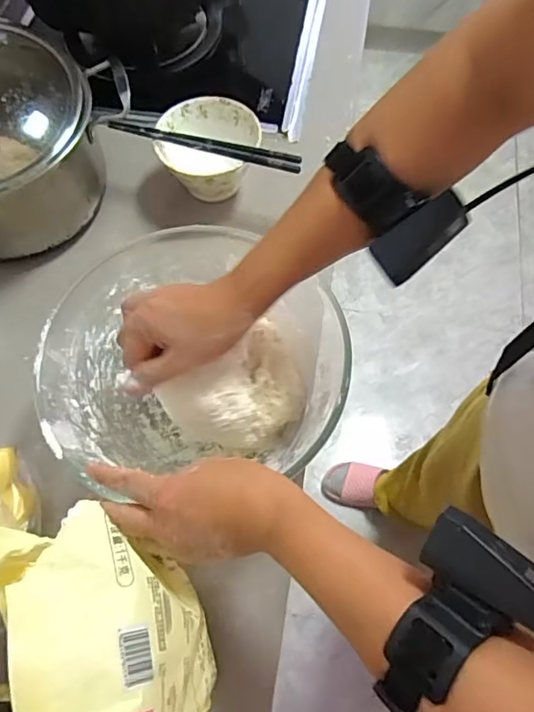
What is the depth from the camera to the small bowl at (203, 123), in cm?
65.9
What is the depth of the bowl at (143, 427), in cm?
51.2
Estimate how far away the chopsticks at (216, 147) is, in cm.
61.6
